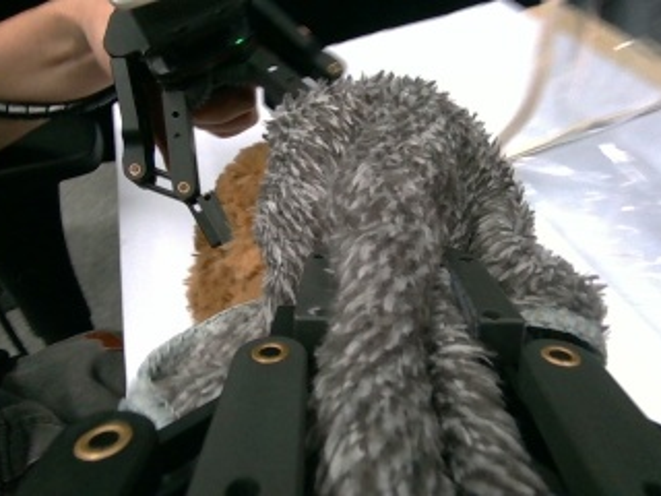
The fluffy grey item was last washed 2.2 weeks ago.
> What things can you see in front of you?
I can see a fluffy grey item, something brown and fuzzy, a white table, clear plastic, black gripper parts and a person's arm.
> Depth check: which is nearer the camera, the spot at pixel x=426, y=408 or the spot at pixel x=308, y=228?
the spot at pixel x=426, y=408
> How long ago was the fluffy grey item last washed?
It was last washed 2.2 weeks ago.
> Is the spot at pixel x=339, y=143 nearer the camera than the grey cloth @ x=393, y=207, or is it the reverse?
the grey cloth @ x=393, y=207
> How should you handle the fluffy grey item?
Grip it gently but firmly, and take care not to catch its long pile in your finger joints.
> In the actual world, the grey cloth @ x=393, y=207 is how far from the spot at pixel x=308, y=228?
1.0 inches
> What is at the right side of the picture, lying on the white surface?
It looks like a sheet or bag of clear, shiny plastic.
